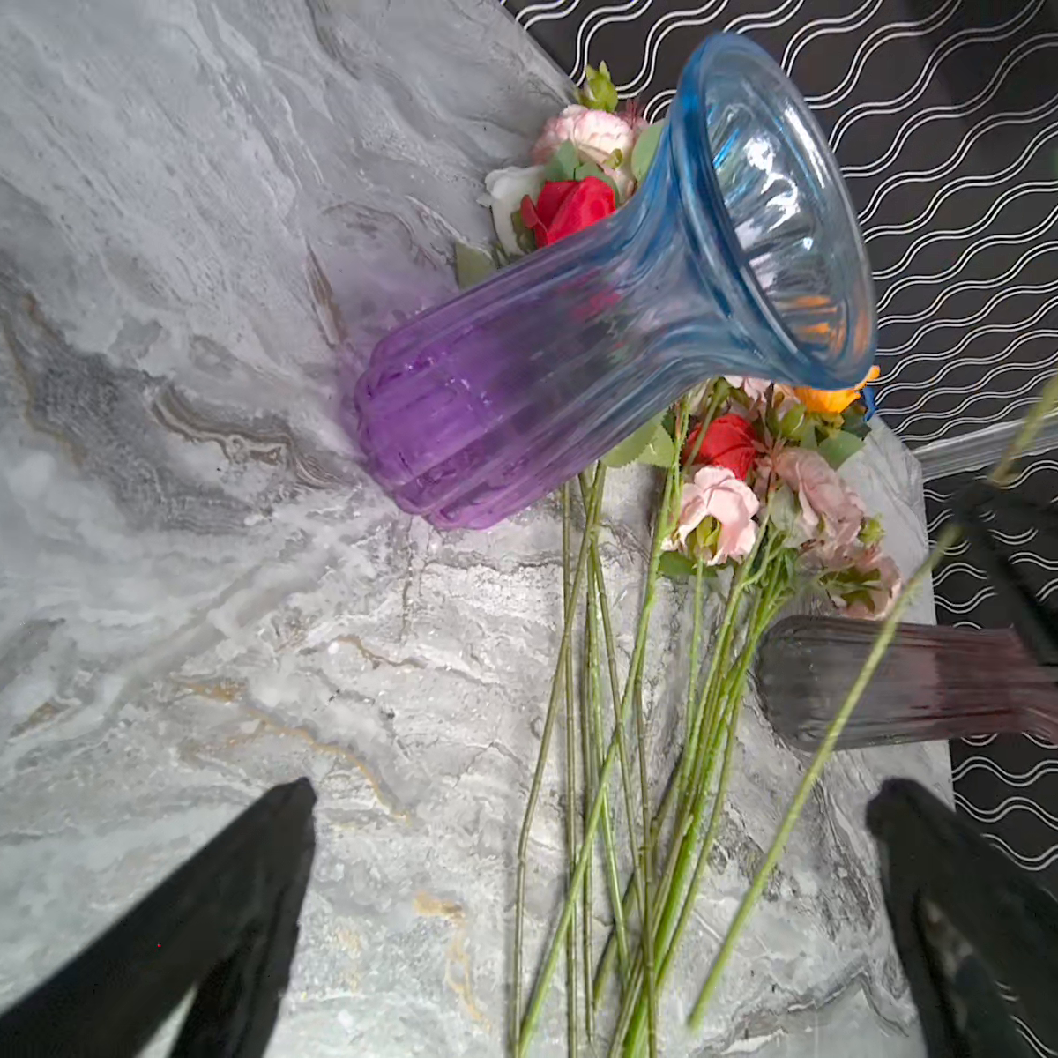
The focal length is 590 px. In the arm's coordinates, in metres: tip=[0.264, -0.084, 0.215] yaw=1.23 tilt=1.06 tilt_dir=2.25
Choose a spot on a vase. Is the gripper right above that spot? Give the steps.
Vase: pixel (721, 280)
Going straight down, the gripper lands at: (237, 785)
Offset right in the image ~ 0.030 m
Offset up in the image ~ 0.112 m
Image right, in the arm's axes = (cos(yaw), sin(yaw)) = (cos(1.23), sin(1.23)) = (0.334, 0.942)
Image up, in the arm's axes = (-sin(yaw), cos(yaw)) = (-0.942, 0.334)
Move = offset right * image right + offset up * image up = 0.030 * (0.334, 0.942) + 0.112 * (-0.942, 0.334) = (-0.095, 0.066) m
Goal = tip + move = (0.264, -0.084) + (-0.095, 0.066) = (0.169, -0.018) m
Length of the move = sqrt((-0.095)**2 + 0.066**2) = 0.116 m
Lined up (within 0.02 m)? 0.116 >= 0.02, so no
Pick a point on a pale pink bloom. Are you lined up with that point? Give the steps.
Pale pink bloom: pixel (715, 494)
Going straight down, the gripper lands at: (237, 785)
Offset right in the image ~ 0.257 m
Offset up in the image ~ 0.167 m
Image right, in the arm's axes = (cos(yaw), sin(yaw)) = (cos(1.23), sin(1.23)) = (0.334, 0.942)
Image up, in the arm's axes = (-sin(yaw), cos(yaw)) = (-0.942, 0.334)
Move = offset right * image right + offset up * image up = 0.257 * (0.334, 0.942) + 0.167 * (-0.942, 0.334) = (-0.071, 0.298) m
Goal = tip + move = (0.264, -0.084) + (-0.071, 0.298) = (0.193, 0.214) m
Length of the move = sqrt((-0.071)**2 + 0.298**2) = 0.306 m
Lined up (within 0.02 m)? 0.306 >= 0.02, so no
